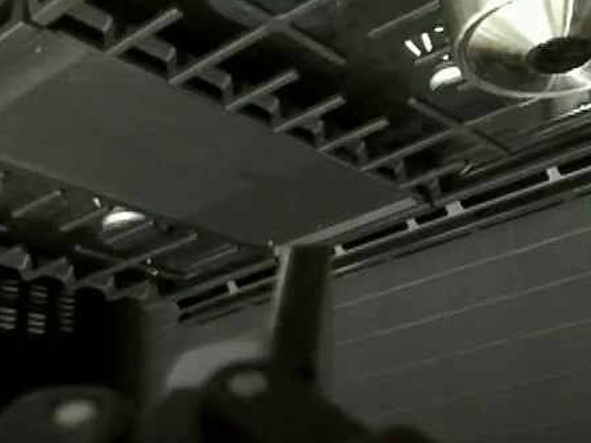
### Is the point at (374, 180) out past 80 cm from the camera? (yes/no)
Yes.

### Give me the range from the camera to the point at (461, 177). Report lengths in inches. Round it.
Around 40 in.

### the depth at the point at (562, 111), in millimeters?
Around 889 mm.

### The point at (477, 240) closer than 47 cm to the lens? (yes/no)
No.

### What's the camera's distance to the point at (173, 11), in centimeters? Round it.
Around 73 cm.

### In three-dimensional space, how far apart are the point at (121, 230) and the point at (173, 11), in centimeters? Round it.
Around 49 cm.

